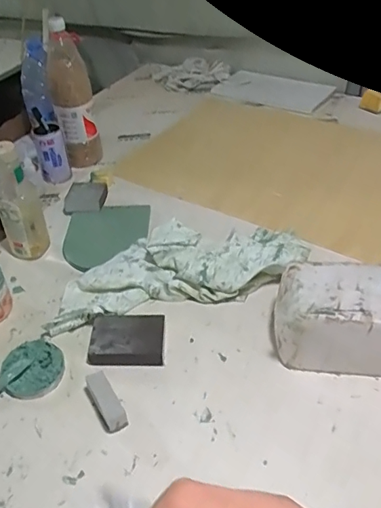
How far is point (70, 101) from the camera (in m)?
0.951
